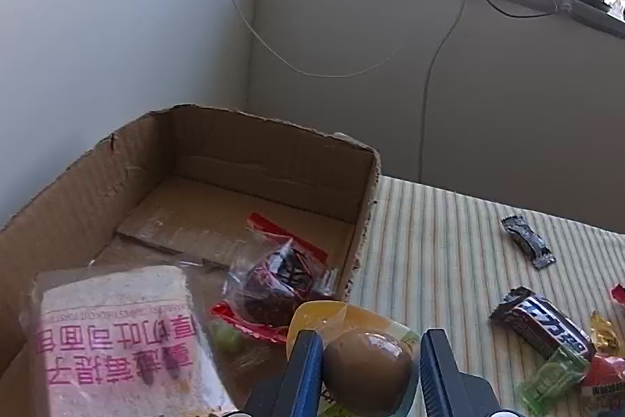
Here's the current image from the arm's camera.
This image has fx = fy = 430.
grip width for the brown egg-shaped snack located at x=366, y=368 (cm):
2.4
